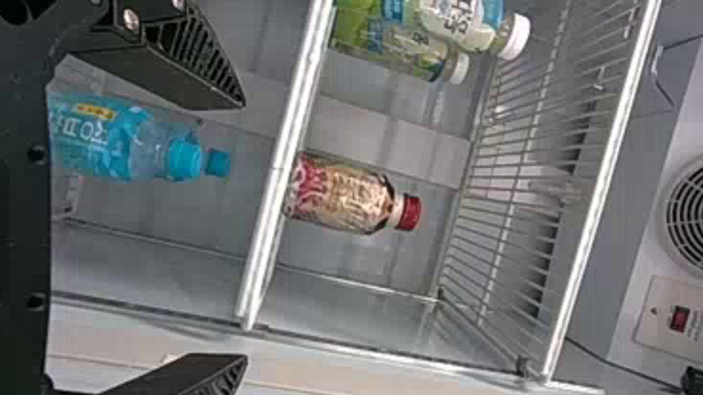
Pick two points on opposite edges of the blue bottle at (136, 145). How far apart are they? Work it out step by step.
Actual span ≈ 5.8 cm
Edges: (131, 180), (143, 110)
Span in pixels = sqrt((143 - 131)^2 + (180 - 110)^2) = 71 px
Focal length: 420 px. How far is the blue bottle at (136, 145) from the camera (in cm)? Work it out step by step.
Distance = focal length * actual span / span in pixels = 420 * 5.8 / 71 = 34.3 cm
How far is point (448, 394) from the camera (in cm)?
35.1
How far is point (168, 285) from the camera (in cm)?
43.4
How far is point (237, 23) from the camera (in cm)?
62.2
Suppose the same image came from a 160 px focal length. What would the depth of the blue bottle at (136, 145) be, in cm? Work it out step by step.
Distance = focal length * actual span / span in pixels = 160 * 5.8 / 71 = 13.1 cm
